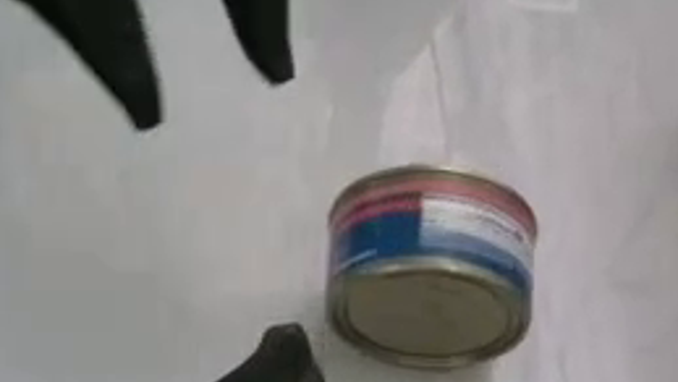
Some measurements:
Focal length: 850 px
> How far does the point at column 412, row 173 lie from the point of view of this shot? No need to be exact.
0.32 metres
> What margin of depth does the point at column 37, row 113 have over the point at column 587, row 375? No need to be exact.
0.08 metres
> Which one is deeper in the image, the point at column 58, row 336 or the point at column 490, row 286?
The point at column 58, row 336
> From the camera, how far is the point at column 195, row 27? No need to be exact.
0.50 metres
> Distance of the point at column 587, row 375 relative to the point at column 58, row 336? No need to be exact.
0.22 metres
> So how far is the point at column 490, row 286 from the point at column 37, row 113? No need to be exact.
0.25 metres
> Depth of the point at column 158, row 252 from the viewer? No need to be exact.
0.39 metres
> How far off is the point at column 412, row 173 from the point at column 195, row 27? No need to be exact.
0.23 metres
